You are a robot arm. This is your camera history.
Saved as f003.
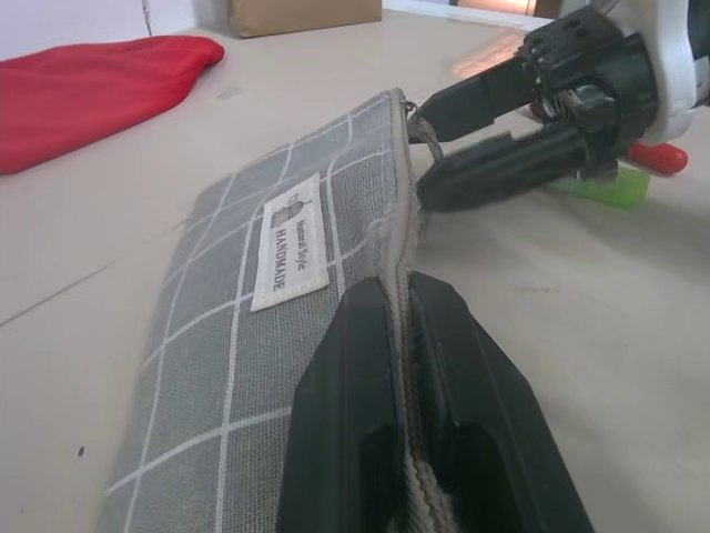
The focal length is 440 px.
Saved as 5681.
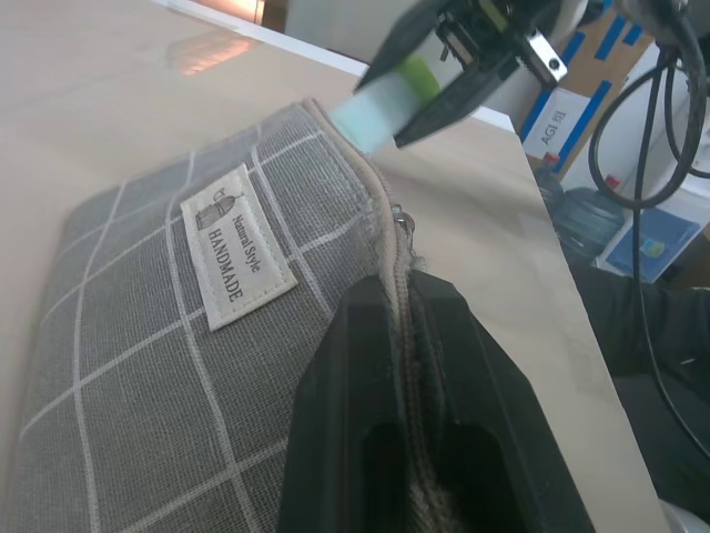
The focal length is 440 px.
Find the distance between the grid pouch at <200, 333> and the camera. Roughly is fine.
12 cm

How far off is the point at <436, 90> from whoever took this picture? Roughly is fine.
22 cm

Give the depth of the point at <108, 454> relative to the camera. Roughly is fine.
11 cm

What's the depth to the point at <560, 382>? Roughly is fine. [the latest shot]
22 cm

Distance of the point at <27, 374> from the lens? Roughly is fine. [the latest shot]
14 cm

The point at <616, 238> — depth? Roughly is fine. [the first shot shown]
23 cm

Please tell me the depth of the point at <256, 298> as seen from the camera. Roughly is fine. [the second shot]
12 cm

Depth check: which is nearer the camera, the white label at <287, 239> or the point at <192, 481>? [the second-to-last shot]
The point at <192, 481>

